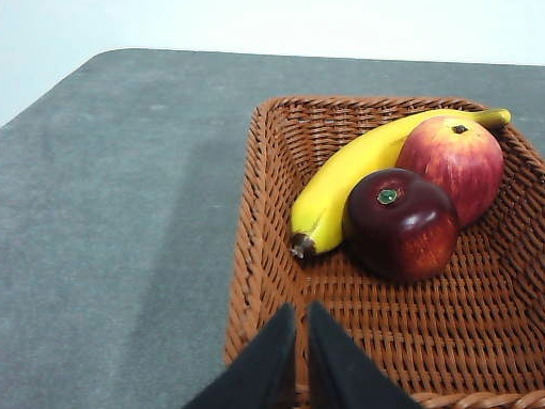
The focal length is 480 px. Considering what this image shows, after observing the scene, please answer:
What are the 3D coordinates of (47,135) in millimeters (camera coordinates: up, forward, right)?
(66, 472, -211)

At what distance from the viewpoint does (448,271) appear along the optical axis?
297 millimetres

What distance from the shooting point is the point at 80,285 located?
0.300 meters

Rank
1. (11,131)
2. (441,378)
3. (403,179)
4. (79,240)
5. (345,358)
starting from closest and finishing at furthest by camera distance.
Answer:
(345,358)
(441,378)
(403,179)
(79,240)
(11,131)

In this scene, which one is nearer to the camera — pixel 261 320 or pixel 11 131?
pixel 261 320

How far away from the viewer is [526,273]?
0.915ft

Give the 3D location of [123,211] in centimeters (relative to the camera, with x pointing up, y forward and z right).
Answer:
(-0.5, 36.6, -10.9)

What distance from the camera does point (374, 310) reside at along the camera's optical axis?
0.270m

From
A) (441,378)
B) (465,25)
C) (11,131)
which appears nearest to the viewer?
(441,378)

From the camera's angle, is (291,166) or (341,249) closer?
(341,249)

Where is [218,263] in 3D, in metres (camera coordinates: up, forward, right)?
(-0.038, 0.318, -0.035)

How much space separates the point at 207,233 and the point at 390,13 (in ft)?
1.594

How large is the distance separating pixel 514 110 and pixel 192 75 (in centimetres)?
39.5

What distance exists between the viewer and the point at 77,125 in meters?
0.490

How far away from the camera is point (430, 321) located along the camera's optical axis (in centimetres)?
26.3

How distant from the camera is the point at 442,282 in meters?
0.289

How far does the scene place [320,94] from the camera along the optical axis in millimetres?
583

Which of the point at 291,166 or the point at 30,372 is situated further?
the point at 291,166

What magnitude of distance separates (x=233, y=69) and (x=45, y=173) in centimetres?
31.5

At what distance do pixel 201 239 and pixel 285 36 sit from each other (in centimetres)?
45.0

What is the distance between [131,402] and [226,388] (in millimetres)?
173

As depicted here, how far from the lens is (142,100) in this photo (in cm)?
55.0

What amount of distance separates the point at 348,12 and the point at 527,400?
0.614m
